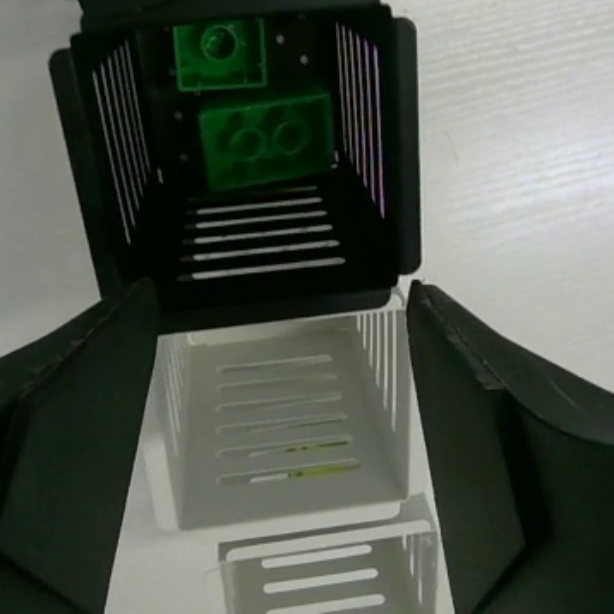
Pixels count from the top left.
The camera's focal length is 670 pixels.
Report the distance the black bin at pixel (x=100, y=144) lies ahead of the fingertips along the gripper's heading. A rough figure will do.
4 cm more.
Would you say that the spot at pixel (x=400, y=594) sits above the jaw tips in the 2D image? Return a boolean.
False.
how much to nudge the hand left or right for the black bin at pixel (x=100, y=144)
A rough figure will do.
Should be 5 cm left.
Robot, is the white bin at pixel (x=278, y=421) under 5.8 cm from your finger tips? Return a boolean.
False
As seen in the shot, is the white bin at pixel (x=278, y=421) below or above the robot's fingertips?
The white bin at pixel (x=278, y=421) appears below the robot's fingertips in the shot.
